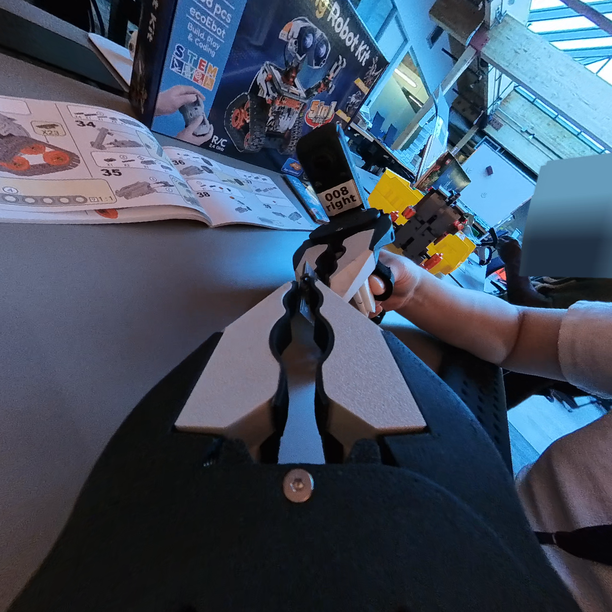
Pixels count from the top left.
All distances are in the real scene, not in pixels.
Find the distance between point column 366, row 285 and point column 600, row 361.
Straight line: 33 cm.
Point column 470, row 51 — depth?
474 cm or so.
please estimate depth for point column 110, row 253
Looks like 17 cm.
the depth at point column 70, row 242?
It's about 16 cm away.
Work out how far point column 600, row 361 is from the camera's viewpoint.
Roughly 30 cm.
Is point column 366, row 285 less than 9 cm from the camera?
No.
